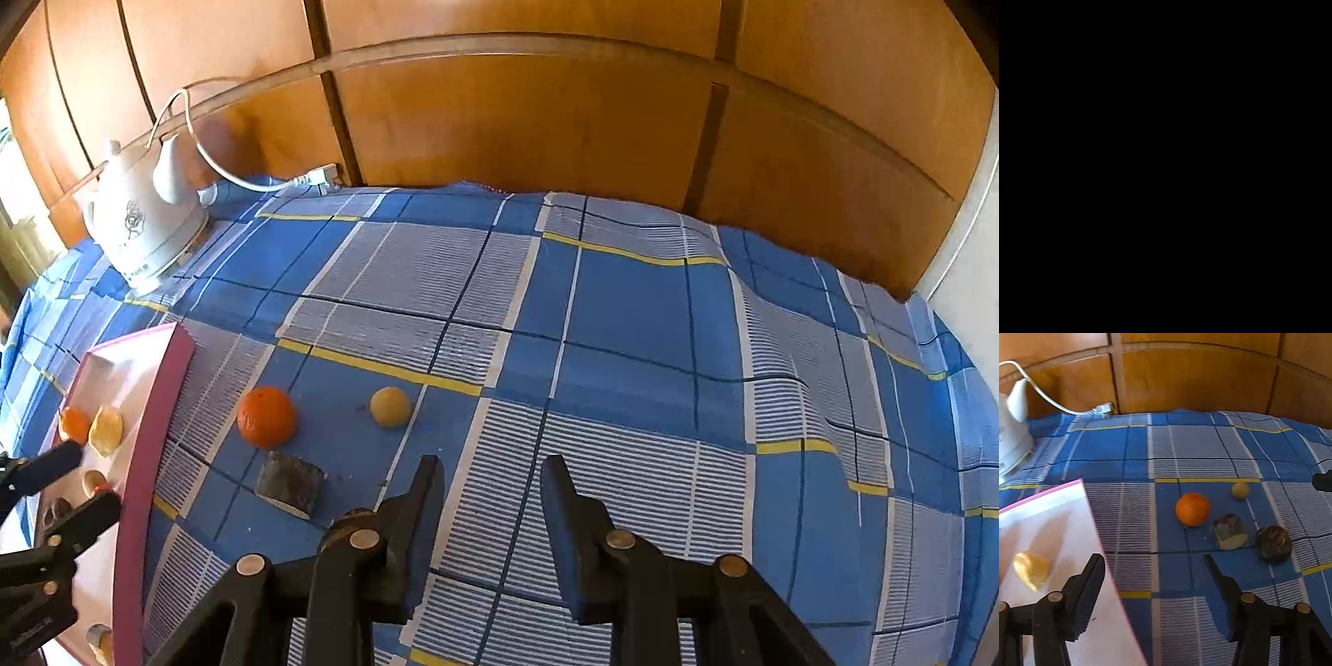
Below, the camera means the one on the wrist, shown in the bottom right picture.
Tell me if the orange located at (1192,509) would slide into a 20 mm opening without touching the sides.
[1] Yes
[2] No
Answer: [2]
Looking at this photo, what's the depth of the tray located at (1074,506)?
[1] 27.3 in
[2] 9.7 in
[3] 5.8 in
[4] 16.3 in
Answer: [2]
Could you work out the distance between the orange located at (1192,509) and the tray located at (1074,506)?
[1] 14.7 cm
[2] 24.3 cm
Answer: [1]
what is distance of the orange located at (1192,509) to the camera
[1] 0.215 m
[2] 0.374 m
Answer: [1]
